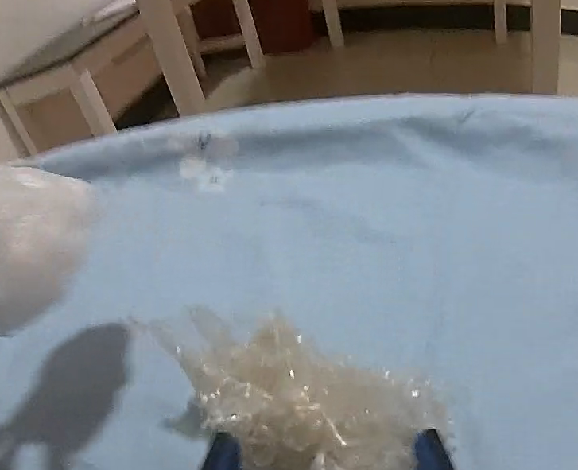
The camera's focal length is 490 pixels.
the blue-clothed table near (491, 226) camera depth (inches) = 7.7
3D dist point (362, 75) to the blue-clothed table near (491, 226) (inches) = 55.3
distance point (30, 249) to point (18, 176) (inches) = 1.3
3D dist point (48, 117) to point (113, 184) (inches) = 42.2
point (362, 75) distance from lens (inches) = 58.9
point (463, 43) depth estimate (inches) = 61.3
